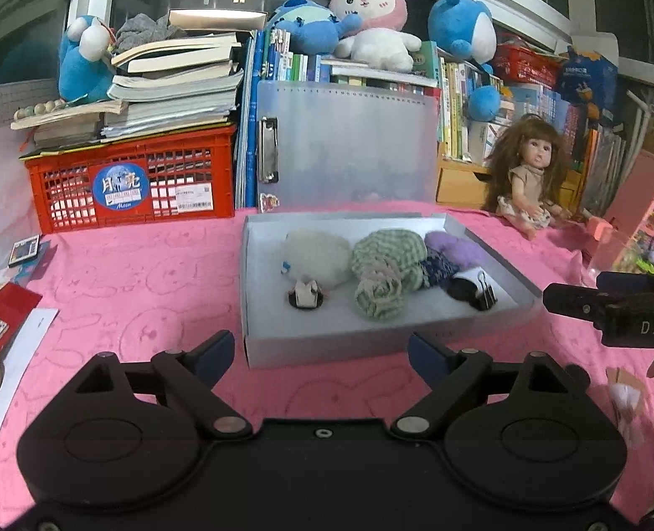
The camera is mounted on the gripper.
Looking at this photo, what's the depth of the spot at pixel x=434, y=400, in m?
Close to 0.069 m.
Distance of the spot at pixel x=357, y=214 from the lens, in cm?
Its depth is about 42.8 cm.
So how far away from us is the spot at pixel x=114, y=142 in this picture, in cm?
Close to 35.9 cm.
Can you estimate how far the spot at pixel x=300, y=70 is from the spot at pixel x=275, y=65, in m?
Roughly 0.051 m in a straight line.
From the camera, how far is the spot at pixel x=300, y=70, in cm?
About 43.3 cm from the camera.
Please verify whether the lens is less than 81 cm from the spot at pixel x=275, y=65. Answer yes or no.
Yes
